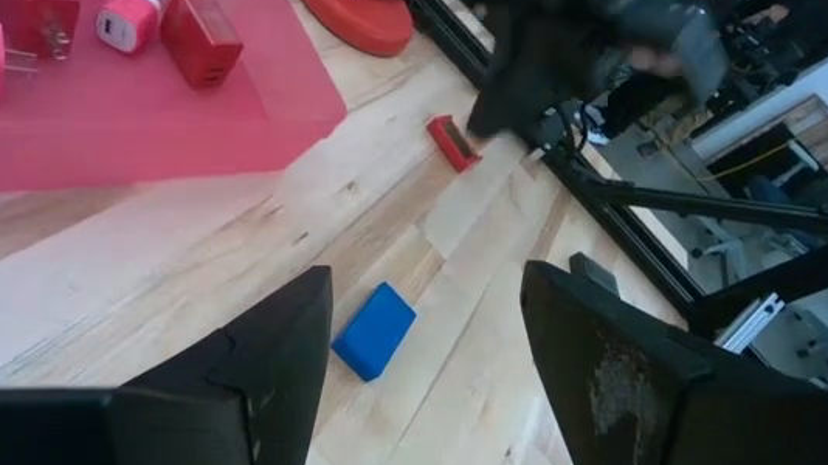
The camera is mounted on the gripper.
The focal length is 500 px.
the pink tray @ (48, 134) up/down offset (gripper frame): 0.3in up
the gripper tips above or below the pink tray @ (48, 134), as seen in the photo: below
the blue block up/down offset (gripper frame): 5.7in down
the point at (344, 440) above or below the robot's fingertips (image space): below
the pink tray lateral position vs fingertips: 6.4in to the left
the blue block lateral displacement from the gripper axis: 1.0in to the left
